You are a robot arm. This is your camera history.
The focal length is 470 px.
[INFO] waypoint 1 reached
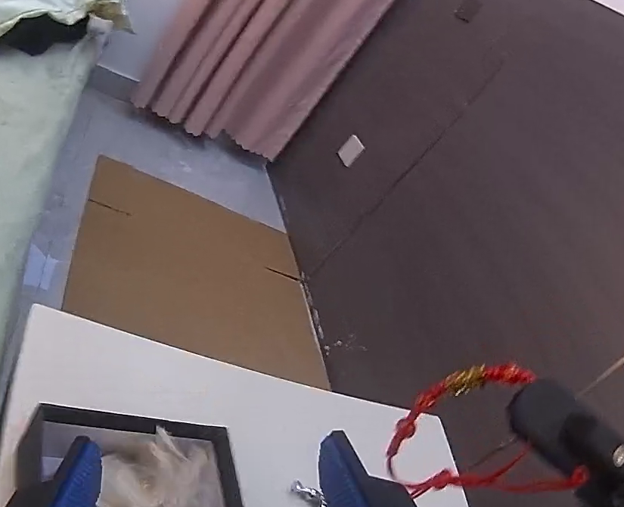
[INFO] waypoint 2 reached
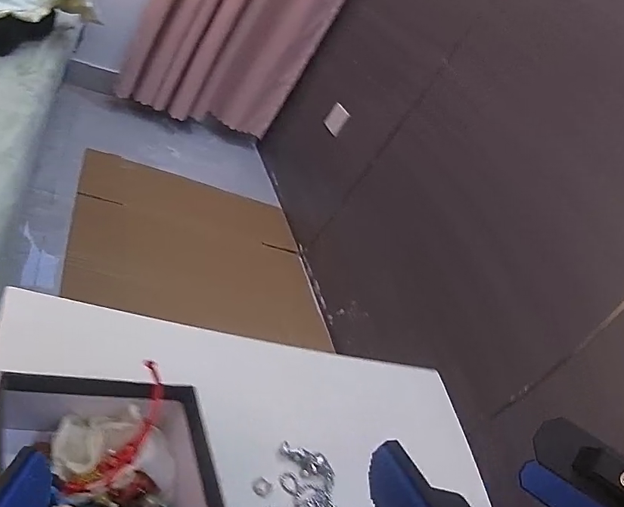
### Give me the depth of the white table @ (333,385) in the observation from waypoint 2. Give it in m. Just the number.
0.399

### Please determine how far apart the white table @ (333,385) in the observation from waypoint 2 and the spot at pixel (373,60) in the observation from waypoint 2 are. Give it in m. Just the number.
1.239

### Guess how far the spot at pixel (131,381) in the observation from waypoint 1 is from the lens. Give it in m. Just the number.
0.286

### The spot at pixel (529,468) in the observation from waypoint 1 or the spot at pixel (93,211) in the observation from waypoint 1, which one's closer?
spot at pixel (529,468) in the observation from waypoint 1

